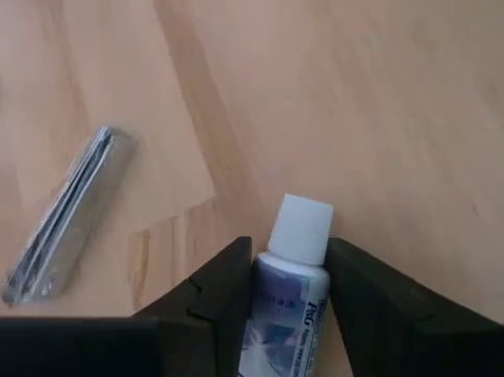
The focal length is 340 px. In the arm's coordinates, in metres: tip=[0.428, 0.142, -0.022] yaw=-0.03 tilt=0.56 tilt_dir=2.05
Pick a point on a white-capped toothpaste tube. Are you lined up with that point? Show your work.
White-capped toothpaste tube: pixel (285, 279)
Where the gripper would land: (299, 249)
Offset right in the picture ≈ 0.002 m
Offset up in the picture ≈ -0.007 m
Picture right, in the arm's axes = (cos(yaw), sin(yaw)) = (cos(-0.03), sin(-0.03)) = (1.000, -0.030)
Picture up, in the arm's axes = (-sin(yaw), cos(yaw)) = (0.030, 1.000)
Move = offset right * picture right + offset up * picture up = 0.002 * (1.000, -0.030) + (-0.007) * (0.030, 1.000) = (0.002, -0.007) m
New position = tip + move = (0.428, 0.142) + (0.002, -0.007) = (0.430, 0.135) m
Distance to move = sqrt(0.002^2 + (-0.007)^2) = 0.007 m
Lined up (within 0.02 m)? 0.007 < 0.02, so yes
